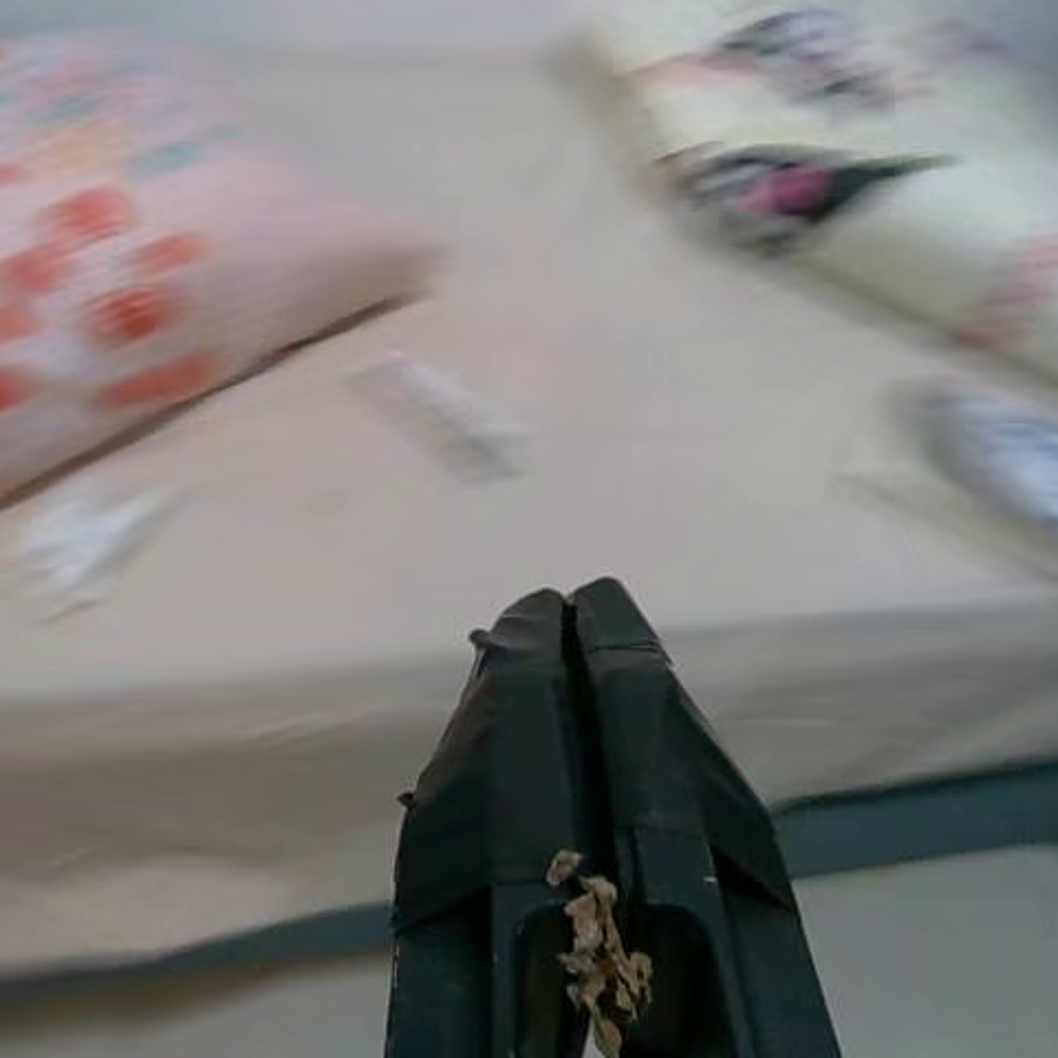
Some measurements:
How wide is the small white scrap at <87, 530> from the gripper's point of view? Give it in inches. about 3.3 inches
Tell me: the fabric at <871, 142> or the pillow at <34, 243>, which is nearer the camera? the pillow
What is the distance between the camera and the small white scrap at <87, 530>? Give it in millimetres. about 503 millimetres
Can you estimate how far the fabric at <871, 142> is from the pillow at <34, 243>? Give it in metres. about 0.657 metres
